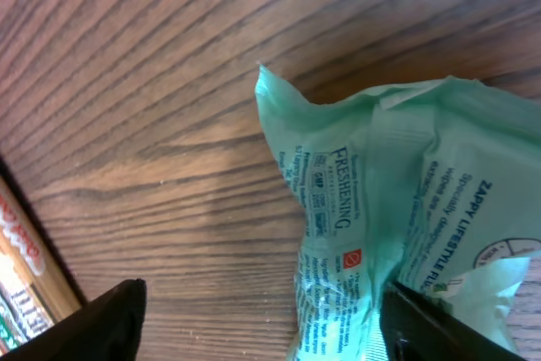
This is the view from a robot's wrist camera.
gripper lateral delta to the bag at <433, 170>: right: 4.0 centimeters
